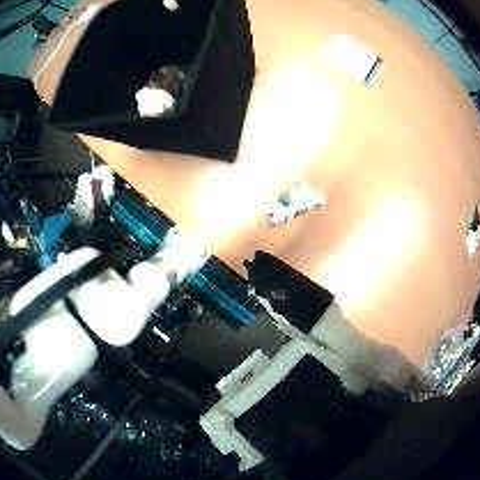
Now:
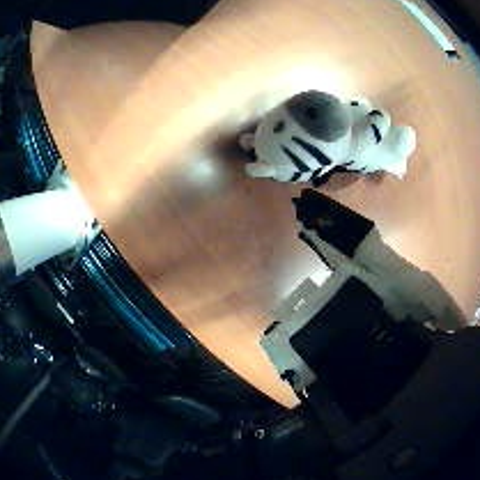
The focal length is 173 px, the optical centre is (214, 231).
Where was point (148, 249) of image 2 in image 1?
[242, 258]
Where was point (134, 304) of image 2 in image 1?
[232, 298]
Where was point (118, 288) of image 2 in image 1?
[220, 291]
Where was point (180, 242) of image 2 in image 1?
[256, 251]
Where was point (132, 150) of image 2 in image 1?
[228, 220]
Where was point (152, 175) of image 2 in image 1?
[240, 228]
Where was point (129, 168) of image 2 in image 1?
[229, 228]
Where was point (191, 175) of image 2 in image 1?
[255, 225]
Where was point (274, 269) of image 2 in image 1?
[295, 251]
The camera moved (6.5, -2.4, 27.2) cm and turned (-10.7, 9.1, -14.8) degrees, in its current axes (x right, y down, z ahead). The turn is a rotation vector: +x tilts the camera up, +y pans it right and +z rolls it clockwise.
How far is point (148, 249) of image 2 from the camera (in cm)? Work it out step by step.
Same point in image 1: (242, 258)
Lens distortion: small
Corrected for the turn = (242, 258) rotated by (10.7, -9.1, 14.8) degrees = (211, 228)
Shift in x = 211 - 148 = 63 px
Pixels from centre = 211 - 214 = -3 px
Depth = (focal length * move right - pixels from centre * move ahead) / shift = (173 * 6.5 - (-3) * 27.2) / 63 = (1124.5 - (-81.6)) / 63 = 1206.1 / 63 = 19.1 cm
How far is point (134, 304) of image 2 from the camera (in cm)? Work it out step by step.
Same point in image 1: (232, 298)
Lens distortion: too large to triangulate
Depth: about 27.3 cm
